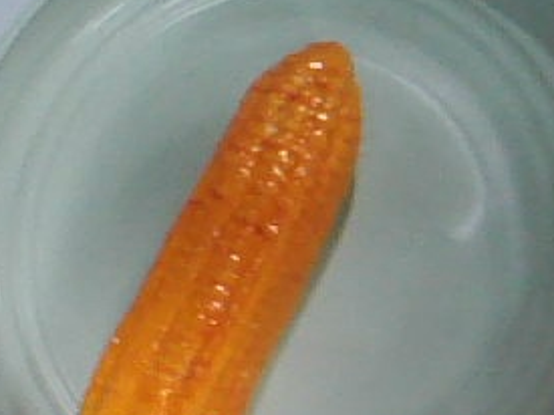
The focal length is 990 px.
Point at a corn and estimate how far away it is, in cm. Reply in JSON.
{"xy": [202, 327], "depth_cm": 25.2}
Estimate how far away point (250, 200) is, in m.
0.252
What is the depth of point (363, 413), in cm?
28.2
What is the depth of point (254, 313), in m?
0.253
